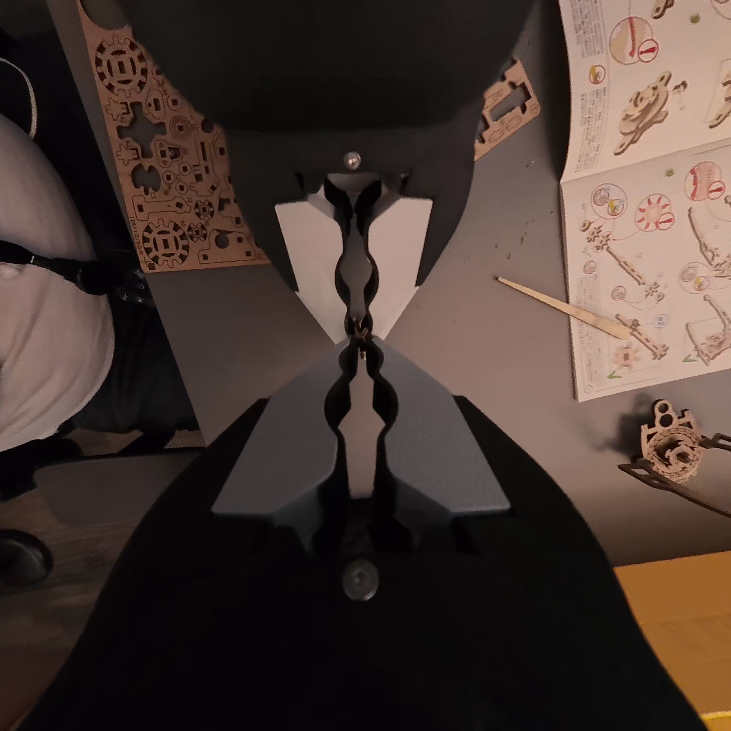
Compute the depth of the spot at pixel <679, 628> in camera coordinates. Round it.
22 cm
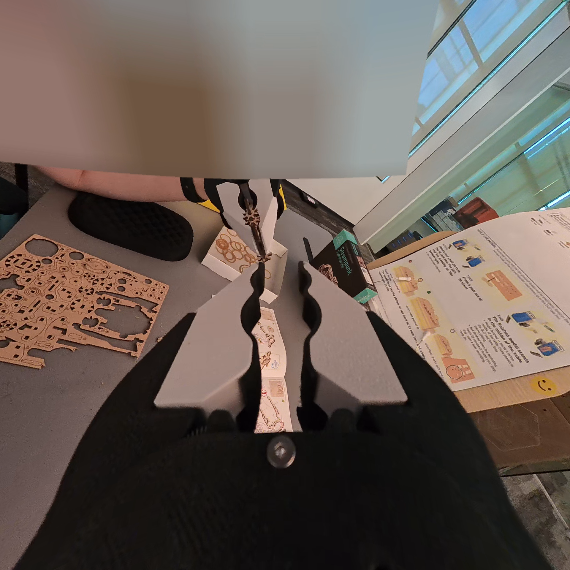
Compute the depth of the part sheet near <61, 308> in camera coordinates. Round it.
29 cm
